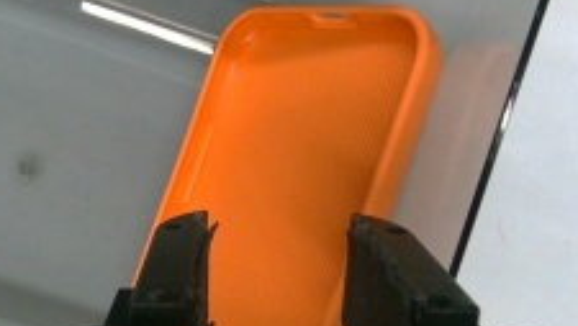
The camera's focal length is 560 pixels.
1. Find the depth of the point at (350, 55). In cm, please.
16.4 cm
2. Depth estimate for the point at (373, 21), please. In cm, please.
15.7 cm
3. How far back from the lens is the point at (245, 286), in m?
0.162 m
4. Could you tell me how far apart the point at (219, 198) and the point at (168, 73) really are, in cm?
5.0 cm
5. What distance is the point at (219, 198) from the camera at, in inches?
6.9 in
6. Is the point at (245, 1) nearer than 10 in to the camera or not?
yes
